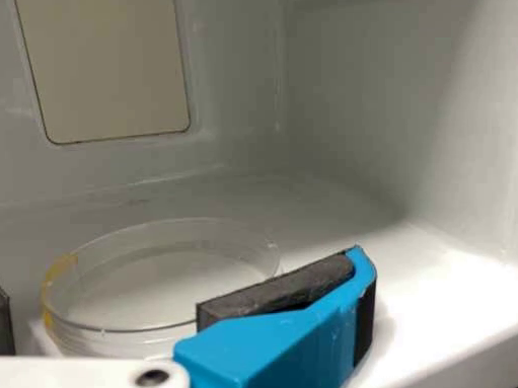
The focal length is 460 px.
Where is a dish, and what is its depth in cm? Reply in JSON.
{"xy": [133, 266], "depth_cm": 22.3}
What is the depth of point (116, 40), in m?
0.298
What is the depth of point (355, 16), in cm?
25.6
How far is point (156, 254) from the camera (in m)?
0.232
